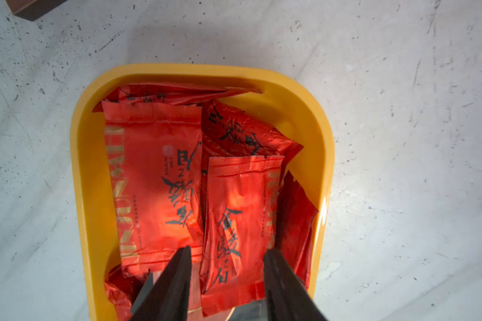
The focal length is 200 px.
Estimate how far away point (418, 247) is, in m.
0.19
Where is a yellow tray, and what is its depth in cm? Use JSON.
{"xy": [311, 127], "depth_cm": 12.5}
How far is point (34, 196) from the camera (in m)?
0.22
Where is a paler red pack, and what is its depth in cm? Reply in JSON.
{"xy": [243, 178], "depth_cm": 13.0}
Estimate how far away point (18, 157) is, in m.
0.21
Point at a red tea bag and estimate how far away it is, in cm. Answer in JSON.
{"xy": [297, 212], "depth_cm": 13.8}
